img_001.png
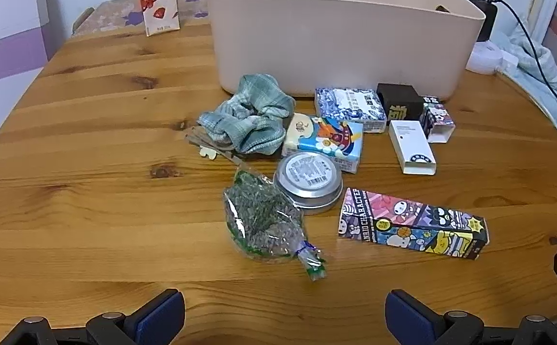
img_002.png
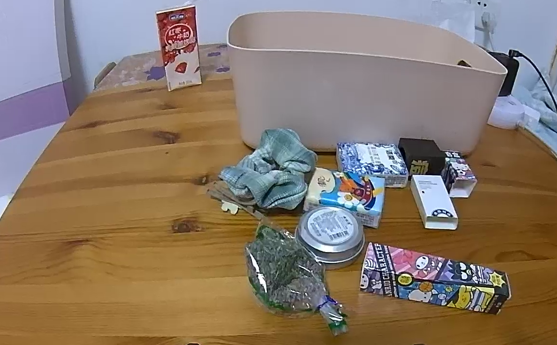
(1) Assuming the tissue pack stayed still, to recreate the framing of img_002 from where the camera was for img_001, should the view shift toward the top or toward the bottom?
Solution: Toward the top.
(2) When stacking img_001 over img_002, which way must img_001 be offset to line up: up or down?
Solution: Down.
